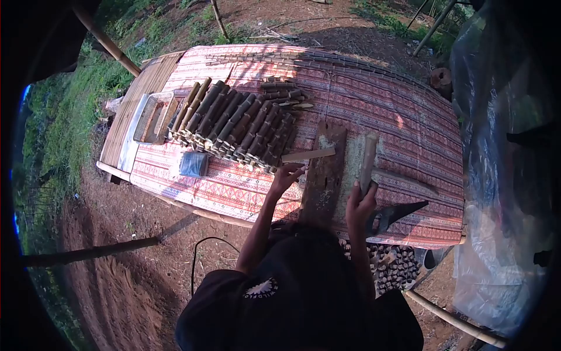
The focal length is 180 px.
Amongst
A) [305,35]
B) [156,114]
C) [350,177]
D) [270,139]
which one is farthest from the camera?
[305,35]

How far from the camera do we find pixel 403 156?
69.4 centimetres

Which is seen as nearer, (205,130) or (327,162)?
(205,130)

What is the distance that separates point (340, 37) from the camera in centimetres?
203.9

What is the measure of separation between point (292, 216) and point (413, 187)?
0.561 metres

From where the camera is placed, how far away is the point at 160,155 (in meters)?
0.734

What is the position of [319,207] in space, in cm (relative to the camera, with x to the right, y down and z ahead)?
(11.7, 11.3, 64.9)

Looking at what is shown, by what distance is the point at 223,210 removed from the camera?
2.227 feet

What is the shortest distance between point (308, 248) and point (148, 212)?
6.298 ft

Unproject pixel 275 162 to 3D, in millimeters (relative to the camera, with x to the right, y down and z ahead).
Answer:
(-44, -54, 661)

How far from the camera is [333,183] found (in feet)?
2.187

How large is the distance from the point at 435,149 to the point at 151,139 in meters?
1.521

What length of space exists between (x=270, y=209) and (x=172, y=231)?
1507mm

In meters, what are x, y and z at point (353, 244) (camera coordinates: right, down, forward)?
(0.171, 0.174, 0.418)

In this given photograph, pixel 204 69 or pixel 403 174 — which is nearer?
pixel 403 174

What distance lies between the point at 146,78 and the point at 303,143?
1.255m

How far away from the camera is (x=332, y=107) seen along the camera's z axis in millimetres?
734

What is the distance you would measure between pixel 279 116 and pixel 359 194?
0.397 metres

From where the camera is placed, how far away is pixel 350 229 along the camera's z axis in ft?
1.390

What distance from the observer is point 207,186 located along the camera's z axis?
0.695 meters

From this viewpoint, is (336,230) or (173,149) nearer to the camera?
(336,230)

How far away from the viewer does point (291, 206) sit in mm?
683

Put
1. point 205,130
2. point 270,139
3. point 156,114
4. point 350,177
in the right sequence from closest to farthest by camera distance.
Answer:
point 205,130 < point 270,139 < point 350,177 < point 156,114
